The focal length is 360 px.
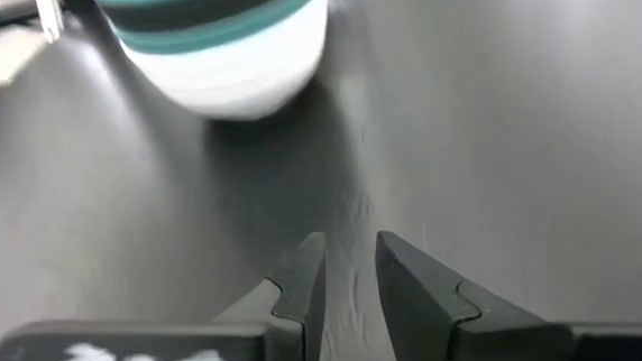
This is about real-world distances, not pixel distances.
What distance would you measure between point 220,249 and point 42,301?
0.110m

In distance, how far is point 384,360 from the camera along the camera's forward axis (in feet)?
0.501

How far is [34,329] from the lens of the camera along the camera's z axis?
0.112ft

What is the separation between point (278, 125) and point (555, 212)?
0.189m

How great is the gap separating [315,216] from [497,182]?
105 mm

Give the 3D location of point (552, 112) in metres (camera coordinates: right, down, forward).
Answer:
(0.148, -0.043, 0.232)

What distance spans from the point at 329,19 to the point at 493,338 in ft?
1.292

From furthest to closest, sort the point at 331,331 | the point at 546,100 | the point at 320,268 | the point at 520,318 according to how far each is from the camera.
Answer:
the point at 546,100, the point at 331,331, the point at 320,268, the point at 520,318

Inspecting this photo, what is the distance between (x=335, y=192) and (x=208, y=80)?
10.4cm

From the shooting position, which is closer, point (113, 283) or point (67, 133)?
point (113, 283)

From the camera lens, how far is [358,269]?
184mm

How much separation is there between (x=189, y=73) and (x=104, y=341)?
0.684ft

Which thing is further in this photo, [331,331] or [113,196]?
[113,196]

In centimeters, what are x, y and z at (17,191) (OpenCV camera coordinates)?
(-24.6, 0.9, 28.6)

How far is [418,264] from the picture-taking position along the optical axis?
81mm

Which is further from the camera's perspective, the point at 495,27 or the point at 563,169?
the point at 495,27

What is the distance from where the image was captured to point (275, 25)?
0.693 ft

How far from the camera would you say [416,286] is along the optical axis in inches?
2.83

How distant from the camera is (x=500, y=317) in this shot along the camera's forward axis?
0.191 ft

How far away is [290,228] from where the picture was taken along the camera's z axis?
0.210 m

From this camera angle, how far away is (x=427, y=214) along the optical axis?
198 millimetres

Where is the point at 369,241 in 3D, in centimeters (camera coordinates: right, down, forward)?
(2.6, 3.3, 19.4)

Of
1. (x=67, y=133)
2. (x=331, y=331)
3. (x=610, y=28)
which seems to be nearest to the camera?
(x=331, y=331)
